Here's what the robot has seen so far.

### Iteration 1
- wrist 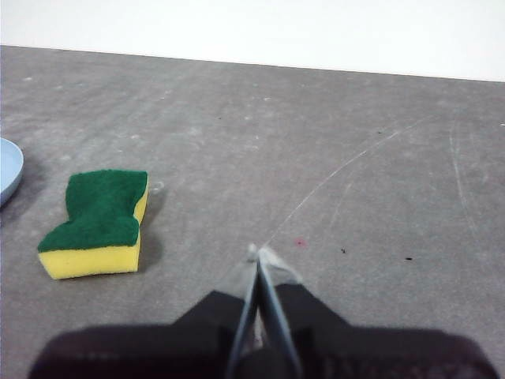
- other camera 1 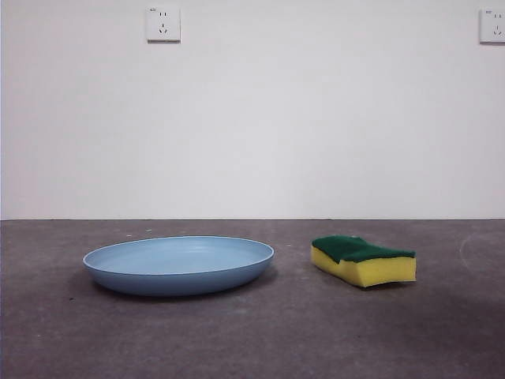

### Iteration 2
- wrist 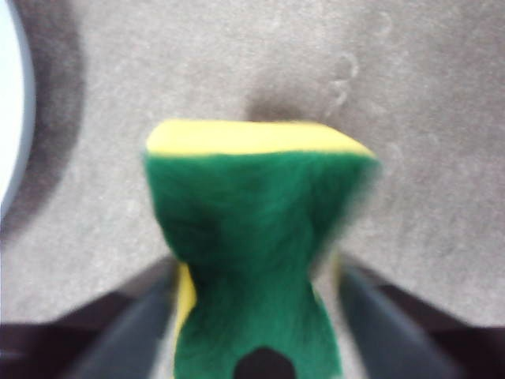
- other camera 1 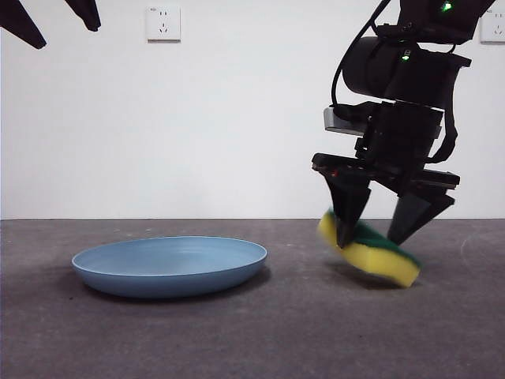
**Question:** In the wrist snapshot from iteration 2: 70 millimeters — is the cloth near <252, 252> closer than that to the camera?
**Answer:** no

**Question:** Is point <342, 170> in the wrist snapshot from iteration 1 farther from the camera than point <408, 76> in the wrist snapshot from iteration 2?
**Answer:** yes

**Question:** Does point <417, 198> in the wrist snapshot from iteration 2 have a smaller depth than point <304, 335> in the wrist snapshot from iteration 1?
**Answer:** no

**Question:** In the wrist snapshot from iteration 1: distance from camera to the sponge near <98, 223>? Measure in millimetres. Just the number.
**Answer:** 267

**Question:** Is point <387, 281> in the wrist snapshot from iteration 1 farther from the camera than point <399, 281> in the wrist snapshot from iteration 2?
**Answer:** yes

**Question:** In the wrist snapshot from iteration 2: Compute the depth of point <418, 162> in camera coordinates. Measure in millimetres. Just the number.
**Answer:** 159

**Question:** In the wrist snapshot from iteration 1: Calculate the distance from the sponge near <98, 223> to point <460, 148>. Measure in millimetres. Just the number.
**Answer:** 435

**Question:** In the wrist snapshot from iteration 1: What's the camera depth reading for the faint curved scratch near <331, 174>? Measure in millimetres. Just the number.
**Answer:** 398

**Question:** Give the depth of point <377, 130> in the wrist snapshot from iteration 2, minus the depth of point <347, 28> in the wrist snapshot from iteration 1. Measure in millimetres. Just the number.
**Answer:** -533

